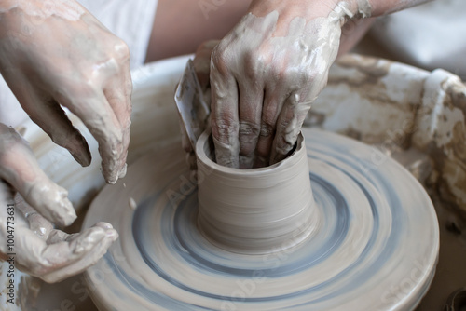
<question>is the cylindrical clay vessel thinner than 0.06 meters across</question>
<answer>no</answer>
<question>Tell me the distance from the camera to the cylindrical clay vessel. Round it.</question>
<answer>around 0.51 meters</answer>
